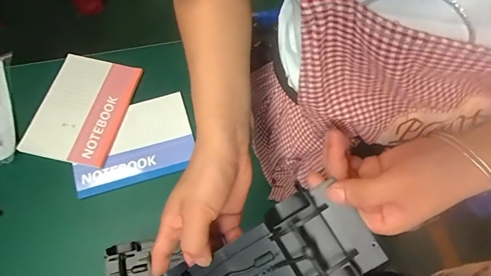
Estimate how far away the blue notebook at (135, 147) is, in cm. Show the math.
Endpoints: (72, 164), (191, 130)
True size ≈ 20.8 cm
Apparent size = √((191 − 72)² + (164 − 130)²) = 124 px
Focal length ≈ 340 px
Depth = focal length × true size / apparent size = 340 × 20.8 / 124 = 57.0 cm
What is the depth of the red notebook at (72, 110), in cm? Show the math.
Endpoints: (100, 60), (58, 160)
True size ≈ 18.7 cm
Apparent size = √((100 − 58)² + (160 − 60)²) = 108 px
Depth = focal length × true size / apparent size = 340 × 18.7 / 108 = 58.9 cm
